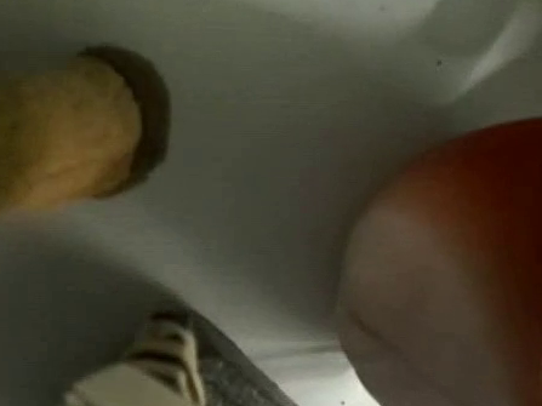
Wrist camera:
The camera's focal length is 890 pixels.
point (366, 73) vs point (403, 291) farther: Point (366, 73)
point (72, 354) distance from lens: 21.3 centimetres
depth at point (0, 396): 21.0 centimetres
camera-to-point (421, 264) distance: 18.8 centimetres
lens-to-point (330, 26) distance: 21.5 centimetres
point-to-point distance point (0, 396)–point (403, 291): 9.8 centimetres
